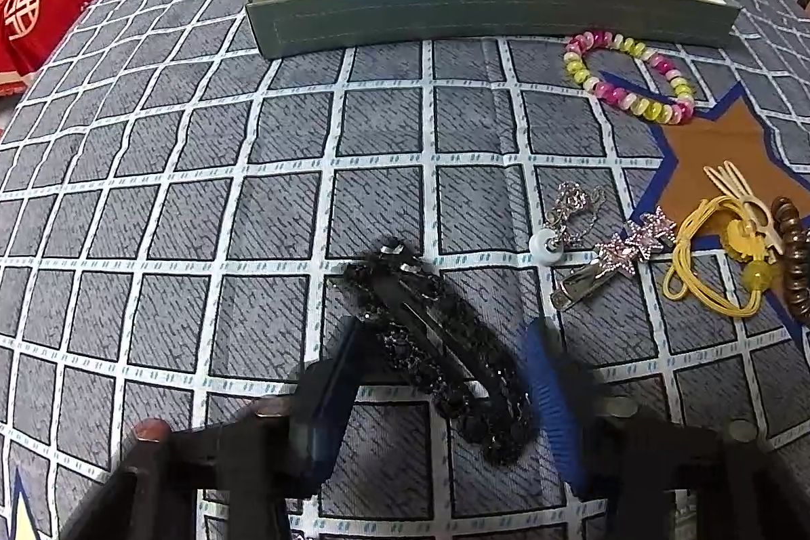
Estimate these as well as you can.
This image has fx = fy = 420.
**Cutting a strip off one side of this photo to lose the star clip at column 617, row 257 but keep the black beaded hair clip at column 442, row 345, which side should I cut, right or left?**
right

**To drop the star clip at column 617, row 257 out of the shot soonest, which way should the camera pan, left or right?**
left

